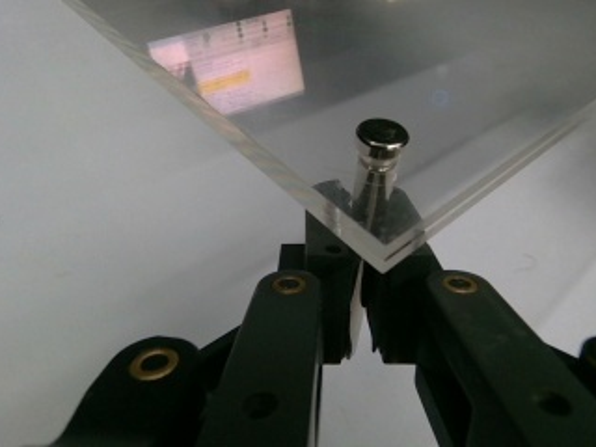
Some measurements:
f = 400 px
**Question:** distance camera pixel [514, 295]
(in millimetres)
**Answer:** 174 millimetres.

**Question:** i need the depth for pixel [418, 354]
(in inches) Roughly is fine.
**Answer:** 3 inches.

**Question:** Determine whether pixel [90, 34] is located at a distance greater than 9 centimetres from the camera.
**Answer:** Yes.

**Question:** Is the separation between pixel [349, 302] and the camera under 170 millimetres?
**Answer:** Yes.

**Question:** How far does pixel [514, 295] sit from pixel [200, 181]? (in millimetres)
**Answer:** 146 millimetres.

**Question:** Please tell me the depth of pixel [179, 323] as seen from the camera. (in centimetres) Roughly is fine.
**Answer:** 14 centimetres.

